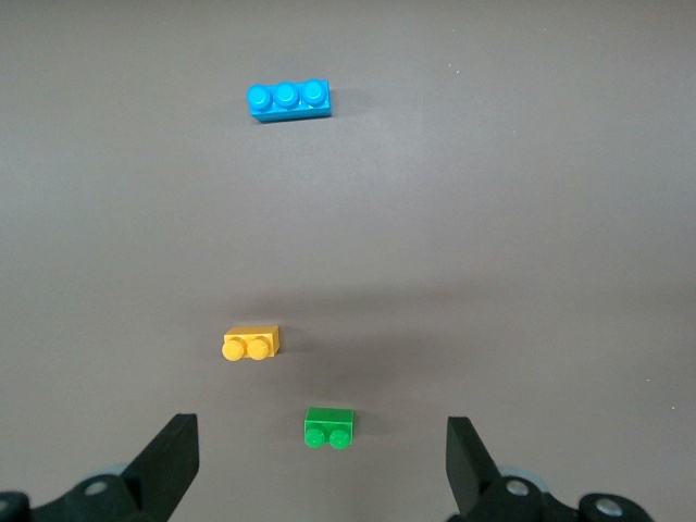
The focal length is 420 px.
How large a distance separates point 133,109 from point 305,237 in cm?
27.2

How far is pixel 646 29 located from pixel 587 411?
493 millimetres

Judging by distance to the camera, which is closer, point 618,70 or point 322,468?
point 618,70

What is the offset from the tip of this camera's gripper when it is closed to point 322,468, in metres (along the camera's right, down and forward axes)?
(-0.031, 0.225, 0.432)

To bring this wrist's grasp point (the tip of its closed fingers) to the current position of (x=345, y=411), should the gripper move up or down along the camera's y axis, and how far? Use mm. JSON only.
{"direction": "down", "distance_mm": 138}

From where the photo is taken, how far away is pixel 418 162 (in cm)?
53.5

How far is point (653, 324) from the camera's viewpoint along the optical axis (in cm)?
55.7

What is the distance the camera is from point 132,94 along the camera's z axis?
52.9cm

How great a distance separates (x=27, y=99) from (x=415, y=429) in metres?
0.668

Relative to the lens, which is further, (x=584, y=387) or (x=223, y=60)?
(x=584, y=387)

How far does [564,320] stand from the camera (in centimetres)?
55.8

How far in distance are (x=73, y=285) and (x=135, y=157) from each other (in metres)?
0.195

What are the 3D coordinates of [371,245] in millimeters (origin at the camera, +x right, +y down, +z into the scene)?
(26, -27, 550)

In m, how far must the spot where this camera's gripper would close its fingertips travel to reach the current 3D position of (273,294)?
0.409

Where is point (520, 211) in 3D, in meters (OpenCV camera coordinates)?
(0.217, -0.070, 0.540)

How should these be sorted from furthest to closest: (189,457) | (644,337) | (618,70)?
(644,337) > (618,70) > (189,457)

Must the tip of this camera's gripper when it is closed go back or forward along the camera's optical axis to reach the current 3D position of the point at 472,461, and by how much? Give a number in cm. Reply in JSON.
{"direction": "back", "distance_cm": 4.1}

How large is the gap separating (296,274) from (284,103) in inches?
8.32

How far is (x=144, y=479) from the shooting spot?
0.376 feet

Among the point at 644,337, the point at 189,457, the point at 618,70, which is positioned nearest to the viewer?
the point at 189,457

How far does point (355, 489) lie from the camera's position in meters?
0.600

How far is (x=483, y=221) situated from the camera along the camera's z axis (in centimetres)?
54.3

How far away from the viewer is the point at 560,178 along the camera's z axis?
533 mm

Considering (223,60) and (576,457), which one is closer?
(223,60)

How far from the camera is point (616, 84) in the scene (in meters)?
0.516

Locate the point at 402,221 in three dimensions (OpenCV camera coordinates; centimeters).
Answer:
(6.6, -5.7, 54.5)

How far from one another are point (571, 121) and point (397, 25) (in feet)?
0.810
